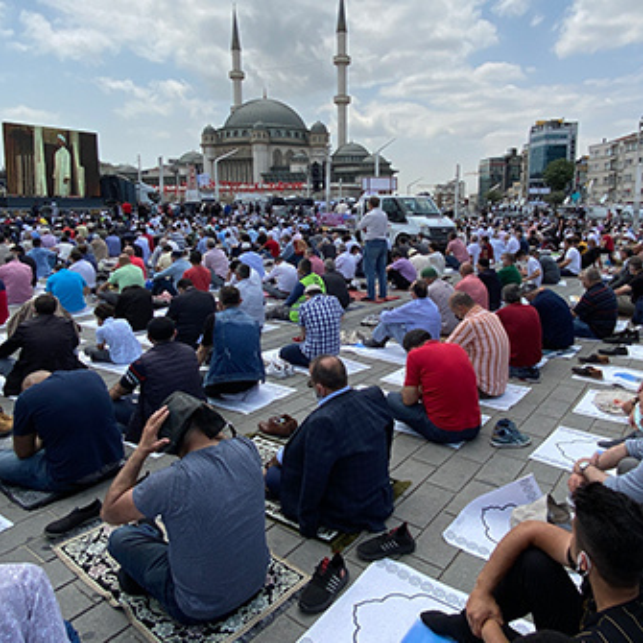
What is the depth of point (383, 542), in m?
3.605
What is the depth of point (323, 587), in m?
3.189
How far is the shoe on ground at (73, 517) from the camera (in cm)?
379.9
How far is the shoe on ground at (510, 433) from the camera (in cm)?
528.1
